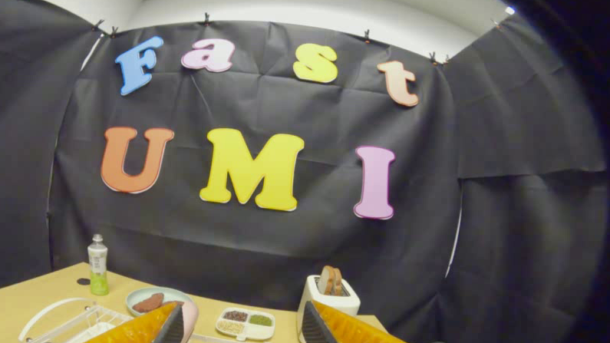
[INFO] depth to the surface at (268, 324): 53.9 cm.
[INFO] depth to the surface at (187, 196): 79.9 cm.
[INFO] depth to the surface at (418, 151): 96.4 cm.
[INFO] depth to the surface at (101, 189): 72.9 cm.
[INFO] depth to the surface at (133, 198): 75.4 cm.
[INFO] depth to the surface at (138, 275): 70.0 cm.
